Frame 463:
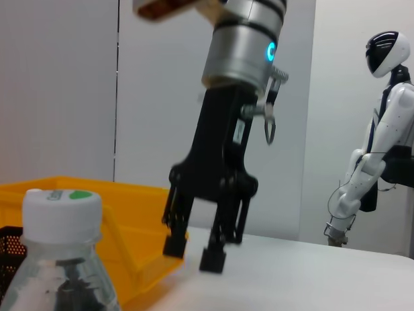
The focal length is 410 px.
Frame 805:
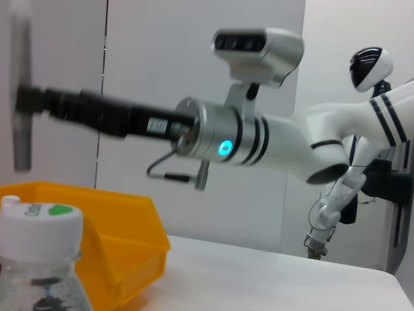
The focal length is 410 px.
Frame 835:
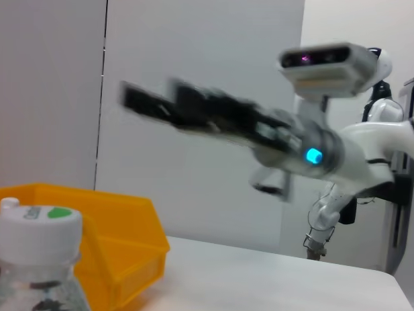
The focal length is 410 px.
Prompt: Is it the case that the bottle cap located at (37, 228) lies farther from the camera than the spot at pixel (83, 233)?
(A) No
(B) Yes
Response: A

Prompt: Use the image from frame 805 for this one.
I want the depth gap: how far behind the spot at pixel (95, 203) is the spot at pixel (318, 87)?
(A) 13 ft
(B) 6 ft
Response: B

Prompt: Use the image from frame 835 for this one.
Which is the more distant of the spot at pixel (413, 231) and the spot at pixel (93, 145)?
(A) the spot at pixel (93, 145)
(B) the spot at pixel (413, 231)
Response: B

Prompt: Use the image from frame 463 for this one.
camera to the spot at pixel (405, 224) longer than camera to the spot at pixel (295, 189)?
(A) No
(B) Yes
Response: B

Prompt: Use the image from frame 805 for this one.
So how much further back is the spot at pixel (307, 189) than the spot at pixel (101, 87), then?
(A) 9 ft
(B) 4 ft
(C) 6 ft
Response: C

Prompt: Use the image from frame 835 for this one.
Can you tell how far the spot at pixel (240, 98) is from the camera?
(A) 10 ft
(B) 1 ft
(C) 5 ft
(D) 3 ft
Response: D

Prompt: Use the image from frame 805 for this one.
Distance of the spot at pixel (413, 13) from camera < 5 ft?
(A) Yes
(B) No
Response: B

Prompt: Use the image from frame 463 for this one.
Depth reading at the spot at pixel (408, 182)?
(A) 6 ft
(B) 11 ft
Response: A

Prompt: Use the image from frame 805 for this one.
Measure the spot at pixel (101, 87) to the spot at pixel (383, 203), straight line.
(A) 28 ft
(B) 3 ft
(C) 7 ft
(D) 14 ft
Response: C

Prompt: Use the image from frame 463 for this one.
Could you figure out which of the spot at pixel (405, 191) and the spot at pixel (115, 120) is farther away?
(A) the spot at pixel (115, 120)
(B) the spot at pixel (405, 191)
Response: B

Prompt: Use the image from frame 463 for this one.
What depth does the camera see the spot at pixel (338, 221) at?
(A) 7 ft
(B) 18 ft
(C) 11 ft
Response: A

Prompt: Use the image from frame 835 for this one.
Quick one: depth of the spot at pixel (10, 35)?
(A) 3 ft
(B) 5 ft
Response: A

